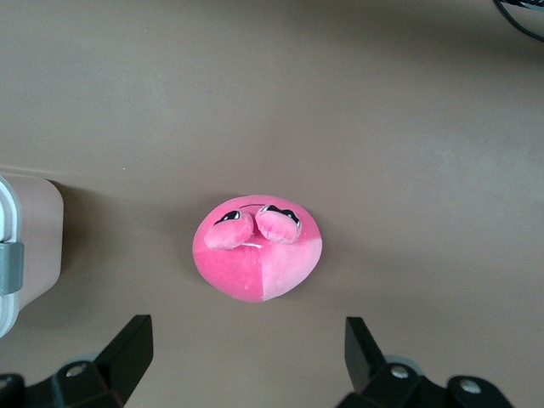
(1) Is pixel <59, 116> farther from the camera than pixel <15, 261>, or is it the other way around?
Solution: pixel <59, 116>
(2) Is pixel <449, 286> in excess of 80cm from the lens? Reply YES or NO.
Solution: NO
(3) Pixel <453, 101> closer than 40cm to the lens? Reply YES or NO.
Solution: NO
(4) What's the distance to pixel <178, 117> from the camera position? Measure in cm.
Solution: 53.5cm
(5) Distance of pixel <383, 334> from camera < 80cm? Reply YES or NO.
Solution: YES
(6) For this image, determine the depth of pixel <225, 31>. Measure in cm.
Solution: 52.1cm
